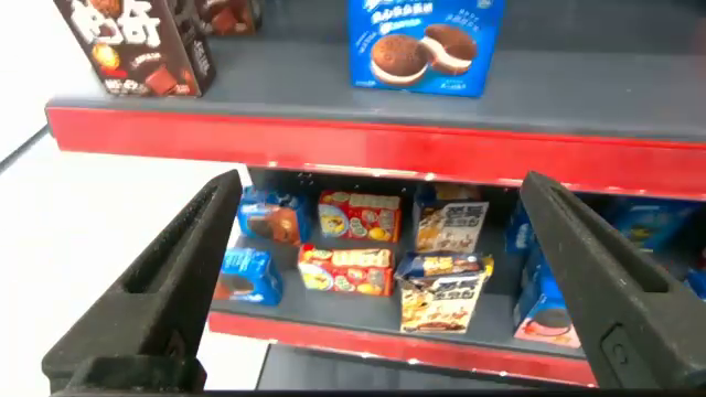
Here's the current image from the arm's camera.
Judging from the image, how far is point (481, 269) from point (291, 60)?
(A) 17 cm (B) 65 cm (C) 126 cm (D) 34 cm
D
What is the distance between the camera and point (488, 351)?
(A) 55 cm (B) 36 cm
A
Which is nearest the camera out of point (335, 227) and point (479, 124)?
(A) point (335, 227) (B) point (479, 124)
B
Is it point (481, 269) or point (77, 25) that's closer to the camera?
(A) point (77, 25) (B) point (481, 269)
A
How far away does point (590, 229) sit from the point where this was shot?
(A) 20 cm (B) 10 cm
B
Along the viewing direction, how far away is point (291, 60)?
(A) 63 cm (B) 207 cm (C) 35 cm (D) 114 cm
C
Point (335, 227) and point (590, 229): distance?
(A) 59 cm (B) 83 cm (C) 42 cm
A
